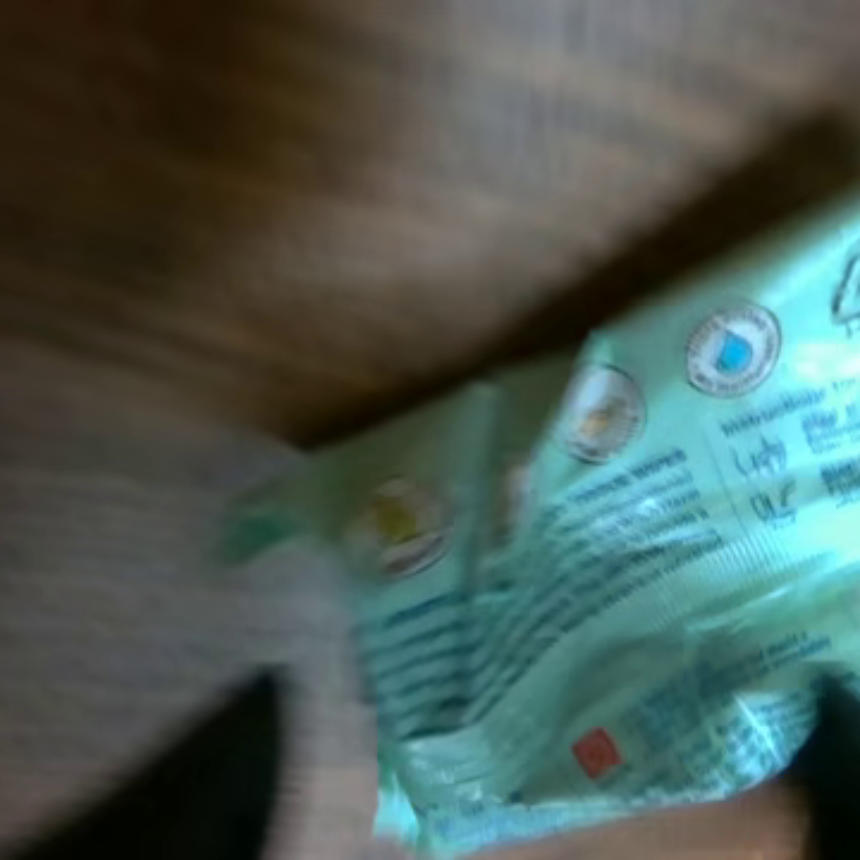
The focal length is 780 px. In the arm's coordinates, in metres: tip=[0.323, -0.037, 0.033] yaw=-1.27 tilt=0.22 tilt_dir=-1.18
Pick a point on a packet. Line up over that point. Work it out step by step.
Packet: pixel (820, 481)
Going straight down, the gripper lands at: (505, 628)
Gap right in the image ≈ 0.046 m
Gap up in the image ≈ 0.017 m
Image right, in the arm's axes = (cos(yaw), sin(yaw)) = (cos(-1.27), sin(-1.27)) = (0.296, -0.955)
Image up, in the arm's axes = (-sin(yaw), cos(yaw)) = (0.955, 0.296)
Move = gap right · image right + gap up · image up = 0.046 · (0.296, -0.955) + 0.017 · (0.955, 0.296) = (0.030, -0.039) m
Target = tip + move = (0.323, -0.037) + (0.030, -0.039) = (0.353, -0.076) m
Length of the move = √(0.030² + (-0.039)²) = 0.049 m
Already lined up (within 0.02 m)? 0.049 ≥ 0.02, so no
